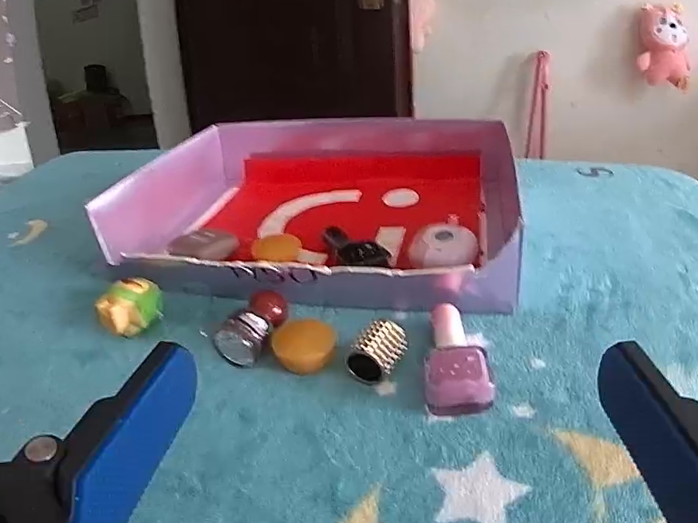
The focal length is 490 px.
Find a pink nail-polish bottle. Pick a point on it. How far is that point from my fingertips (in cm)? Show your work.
Where the fingertips would meet: pixel (399, 340), depth: about 12.9 cm
Pink nail-polish bottle: pixel (458, 377), depth: about 22.7 cm
Ahead = object depth - fingertip depth = 22.7 - 12.9 = 9.8 cm
Right of the fingertips: about 3.0 cm
Down from the fingertips: about 4.7 cm
Distance = sqrt(ahead^2 + right^2 + down^2) = sqrt(9.8^2 + 3.0^2 + 4.7^2) = 11.3 cm
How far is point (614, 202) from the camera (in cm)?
43.4
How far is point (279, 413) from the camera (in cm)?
23.2
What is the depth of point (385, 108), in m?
1.140
